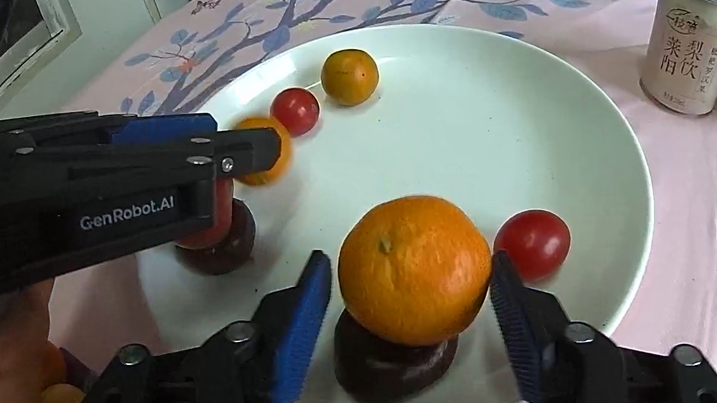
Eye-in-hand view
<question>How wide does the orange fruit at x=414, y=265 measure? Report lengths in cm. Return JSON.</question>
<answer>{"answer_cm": 4.1}</answer>
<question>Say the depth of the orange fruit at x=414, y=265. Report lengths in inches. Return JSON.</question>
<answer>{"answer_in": 3.7}</answer>
